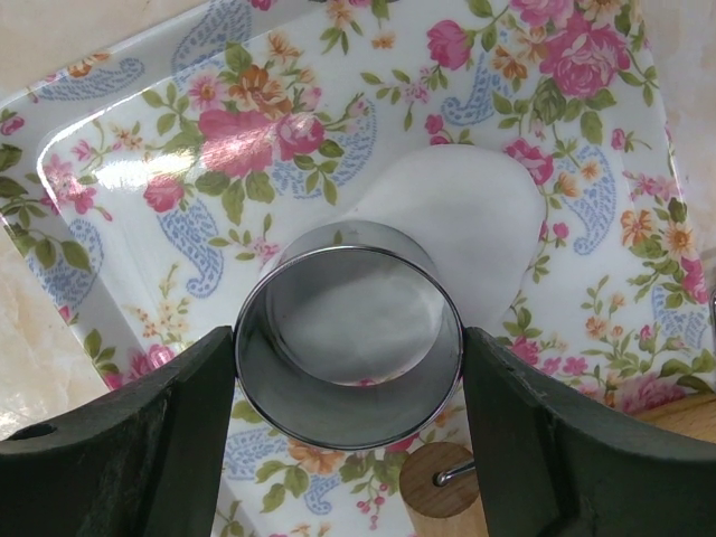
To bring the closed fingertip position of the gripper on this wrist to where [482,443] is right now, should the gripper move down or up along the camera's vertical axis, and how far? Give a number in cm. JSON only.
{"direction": "down", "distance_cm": 2.2}

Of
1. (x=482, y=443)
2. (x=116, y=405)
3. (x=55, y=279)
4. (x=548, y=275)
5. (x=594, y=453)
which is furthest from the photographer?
(x=548, y=275)

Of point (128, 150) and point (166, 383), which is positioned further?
point (128, 150)

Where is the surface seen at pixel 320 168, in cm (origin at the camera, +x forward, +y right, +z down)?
(17.0, -1.3, -3.5)

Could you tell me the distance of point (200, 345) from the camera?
125 millimetres

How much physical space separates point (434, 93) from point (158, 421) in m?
0.135

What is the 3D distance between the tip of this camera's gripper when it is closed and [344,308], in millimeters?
26

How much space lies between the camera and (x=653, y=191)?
0.573 feet

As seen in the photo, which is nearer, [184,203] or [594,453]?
[594,453]

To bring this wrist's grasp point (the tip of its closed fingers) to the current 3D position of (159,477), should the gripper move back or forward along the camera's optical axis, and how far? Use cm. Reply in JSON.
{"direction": "back", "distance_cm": 6.5}

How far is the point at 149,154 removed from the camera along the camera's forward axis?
166 mm

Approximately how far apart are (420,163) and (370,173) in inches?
0.69

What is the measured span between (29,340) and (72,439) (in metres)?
0.141

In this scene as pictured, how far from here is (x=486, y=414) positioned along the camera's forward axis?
0.116 meters

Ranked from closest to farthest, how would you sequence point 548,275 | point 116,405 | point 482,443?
point 116,405 < point 482,443 < point 548,275

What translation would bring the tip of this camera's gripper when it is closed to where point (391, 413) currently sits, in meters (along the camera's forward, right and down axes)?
(0.018, 0.013, 0.028)

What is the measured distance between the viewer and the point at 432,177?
0.542 feet

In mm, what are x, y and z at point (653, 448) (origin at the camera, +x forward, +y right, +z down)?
(63, 39, 24)

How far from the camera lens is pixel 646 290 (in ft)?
0.631

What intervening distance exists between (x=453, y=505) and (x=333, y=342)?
0.225 ft

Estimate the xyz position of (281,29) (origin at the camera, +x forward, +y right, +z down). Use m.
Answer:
(0.159, -0.025, -0.078)

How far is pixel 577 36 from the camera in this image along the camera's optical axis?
0.166m

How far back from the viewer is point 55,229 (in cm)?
16.6

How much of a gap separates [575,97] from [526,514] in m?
0.142

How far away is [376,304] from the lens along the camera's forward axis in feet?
0.568

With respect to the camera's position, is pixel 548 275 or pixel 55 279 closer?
pixel 55 279
